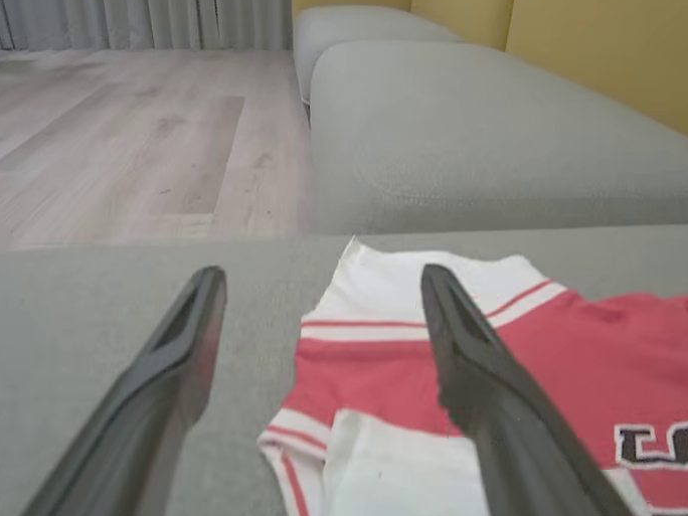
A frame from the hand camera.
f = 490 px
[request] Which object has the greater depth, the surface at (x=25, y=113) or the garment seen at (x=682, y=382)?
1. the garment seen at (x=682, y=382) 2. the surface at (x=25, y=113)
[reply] 2
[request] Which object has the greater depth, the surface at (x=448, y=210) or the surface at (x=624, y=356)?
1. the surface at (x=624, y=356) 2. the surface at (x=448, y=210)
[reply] 2
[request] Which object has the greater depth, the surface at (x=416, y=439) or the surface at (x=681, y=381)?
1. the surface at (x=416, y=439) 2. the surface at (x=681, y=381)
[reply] 2
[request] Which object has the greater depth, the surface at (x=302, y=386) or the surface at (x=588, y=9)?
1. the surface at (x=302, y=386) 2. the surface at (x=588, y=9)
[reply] 2
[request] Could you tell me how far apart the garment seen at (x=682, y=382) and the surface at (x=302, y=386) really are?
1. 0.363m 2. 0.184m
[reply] 2
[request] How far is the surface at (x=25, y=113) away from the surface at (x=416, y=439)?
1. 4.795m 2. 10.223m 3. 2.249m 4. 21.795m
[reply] 3
